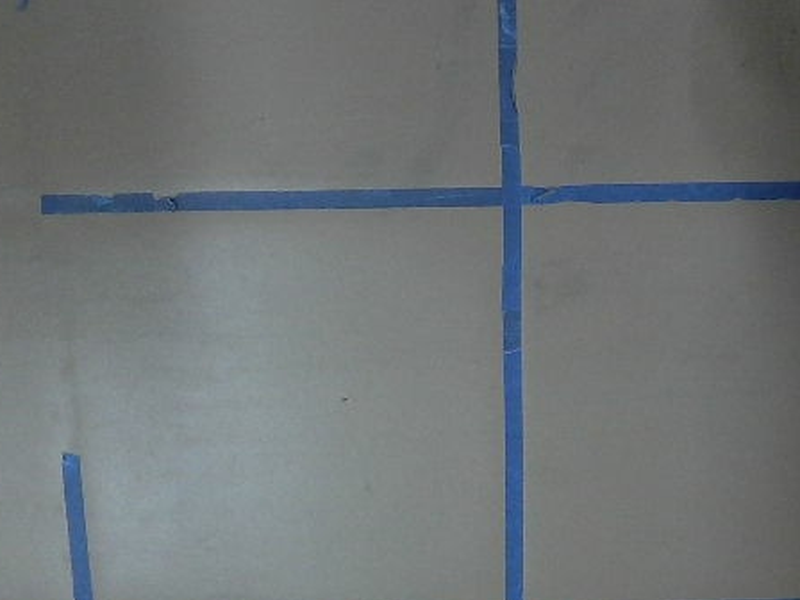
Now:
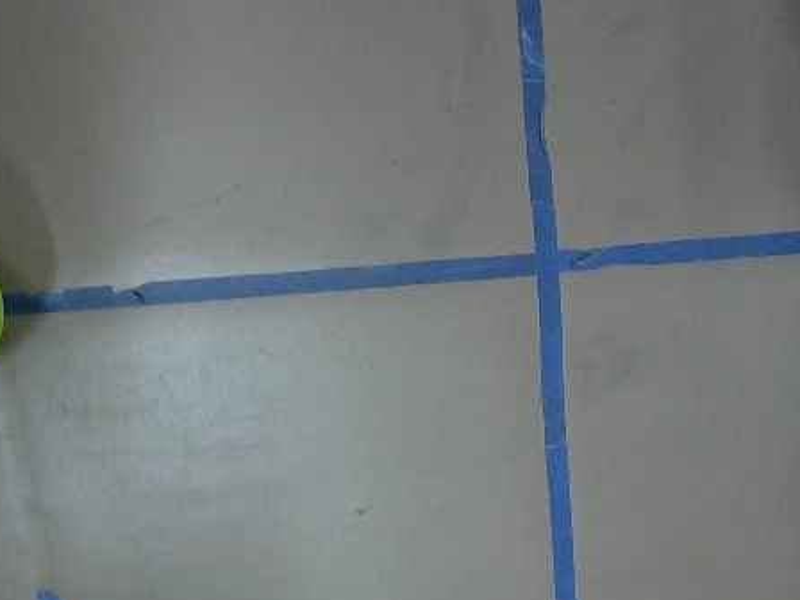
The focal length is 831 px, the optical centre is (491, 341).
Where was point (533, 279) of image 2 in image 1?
[499, 209]
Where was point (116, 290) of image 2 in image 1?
[157, 197]
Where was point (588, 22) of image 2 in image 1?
[553, 2]
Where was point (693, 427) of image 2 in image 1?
[627, 343]
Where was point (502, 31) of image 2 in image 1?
[484, 5]
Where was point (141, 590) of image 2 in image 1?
[154, 458]
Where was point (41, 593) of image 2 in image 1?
[67, 454]
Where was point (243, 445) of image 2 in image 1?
[250, 335]
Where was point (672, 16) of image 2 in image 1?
[620, 2]
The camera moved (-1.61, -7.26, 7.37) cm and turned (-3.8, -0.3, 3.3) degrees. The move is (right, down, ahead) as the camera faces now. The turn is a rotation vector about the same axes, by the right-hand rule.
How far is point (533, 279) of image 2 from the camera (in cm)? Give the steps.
In image 1: (499, 209)
Lens distortion: small
With the camera's turn undone = (499, 209) rotated by (3.8, 0.3, -3.3) degrees = (494, 151)
Parallax in y = 151 − 279 = -128 px
Pixels from centre = 151 − 341 = -190 px
Depth = (focal length × move down − pixels from centre × move ahead) ÷ parallax = (831 × (-7.26) − (-190) × 7.37) ÷ (-128) = (-6033.06 − (-1400.3)) ÷ (-128) = -4632.76 ÷ (-128) = 36.2 cm
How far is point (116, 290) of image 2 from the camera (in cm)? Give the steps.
In image 1: (157, 197)
Lens distortion: small
With the camera's turn undone = (157, 197) rotated by (3.8, 0.3, -3.3) degrees = (148, 160)
Parallax in y = 160 − 290 = -130 px
Pixels from centre = 160 − 341 = -181 px
Depth = (focal length × move down − pixels from centre × move ahead) ÷ parallax = (831 × (-7.26) − (-181) × 7.37) ÷ (-130) = (-6033.06 − (-1333.97)) ÷ (-130) = -4699.09 ÷ (-130) = 36.1 cm
